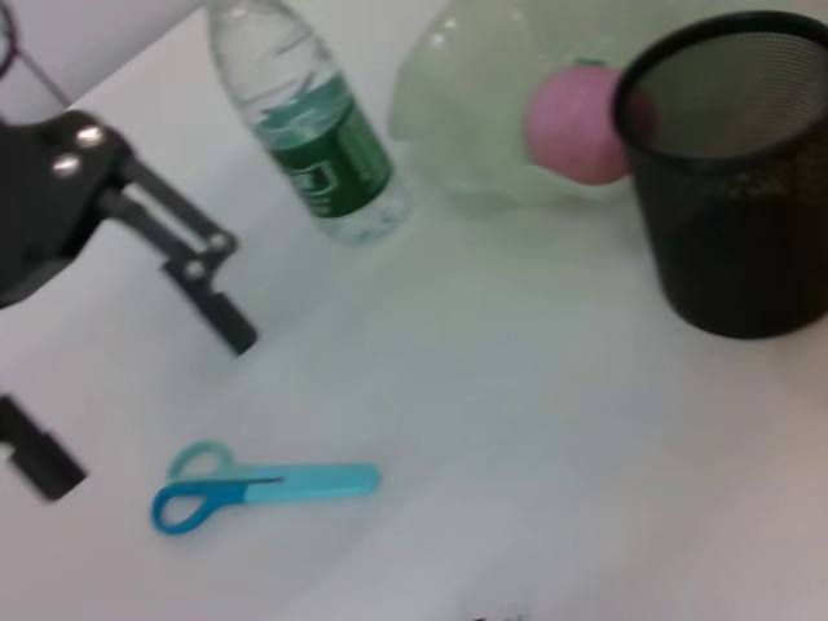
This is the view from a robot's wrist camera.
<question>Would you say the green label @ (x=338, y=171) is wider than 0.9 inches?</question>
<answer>Yes</answer>
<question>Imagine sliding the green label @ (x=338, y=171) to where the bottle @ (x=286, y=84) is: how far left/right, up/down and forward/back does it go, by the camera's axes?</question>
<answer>Left 0.9 inches; up 1.5 inches; back 1.3 inches</answer>
